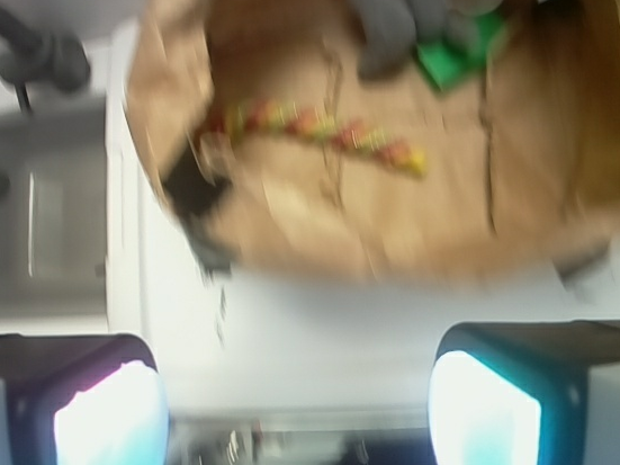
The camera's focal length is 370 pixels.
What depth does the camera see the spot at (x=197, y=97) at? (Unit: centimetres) 16.4
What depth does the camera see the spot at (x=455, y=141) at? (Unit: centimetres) 25.7
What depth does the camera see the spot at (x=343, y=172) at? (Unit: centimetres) 25.7
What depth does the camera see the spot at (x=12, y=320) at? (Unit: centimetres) 27.7
